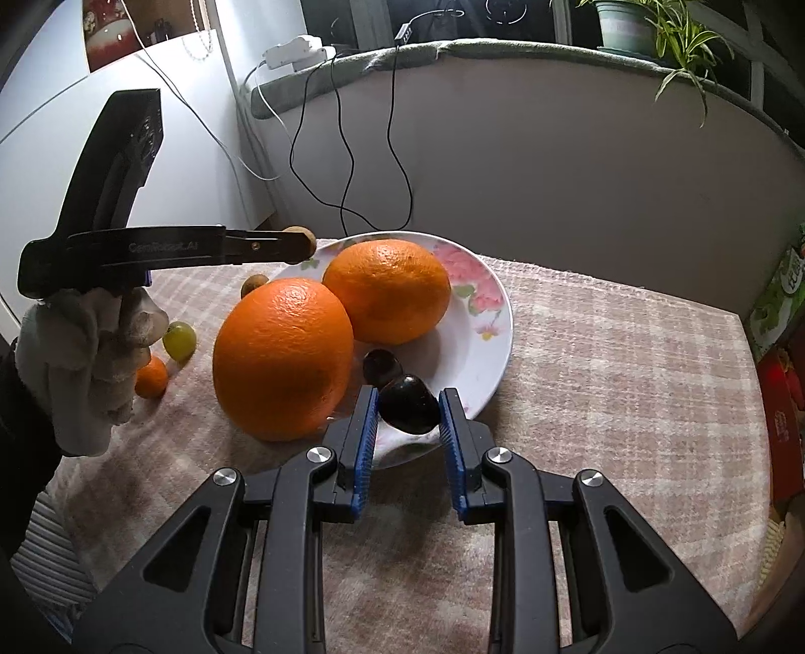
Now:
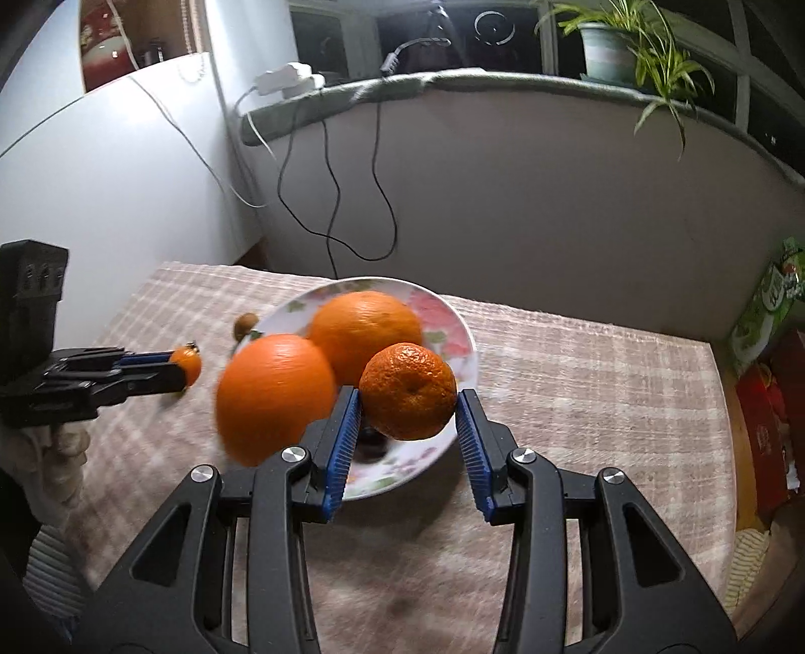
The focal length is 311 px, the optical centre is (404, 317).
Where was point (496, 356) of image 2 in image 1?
[527, 314]
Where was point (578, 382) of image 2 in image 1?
[614, 343]
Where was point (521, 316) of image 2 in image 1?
[551, 275]
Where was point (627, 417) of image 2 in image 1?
[665, 382]
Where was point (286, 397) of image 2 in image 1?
[295, 343]
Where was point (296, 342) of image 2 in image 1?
[309, 287]
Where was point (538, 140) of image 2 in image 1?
[557, 108]
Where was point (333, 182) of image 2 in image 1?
[347, 151]
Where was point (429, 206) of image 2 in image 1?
[446, 174]
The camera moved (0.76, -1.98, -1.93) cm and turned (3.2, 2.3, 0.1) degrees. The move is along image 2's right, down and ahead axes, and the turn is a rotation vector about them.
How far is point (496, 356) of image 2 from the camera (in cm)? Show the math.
Match in image 1: (527, 314)
Lens distortion: small
With the camera's turn undone = (527, 314) rotated by (-3.2, -2.3, -0.1) degrees = (513, 331)
Shift in y = 331 - 356 = -25 px
Pixels from centre = 331 - 317 = 14 px
Depth = (focal length × move down - pixels from centre × move ahead) / shift = (311 × (-1.98) - 14 × (-1.93)) / (-25) = (-615.78 - (-27.02)) / (-25) = -588.76 / (-25) = 23.6 cm
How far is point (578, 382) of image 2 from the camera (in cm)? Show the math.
Match in image 1: (614, 343)
Lens distortion: too large to triangulate
Depth by eye ≈ 19.8 cm
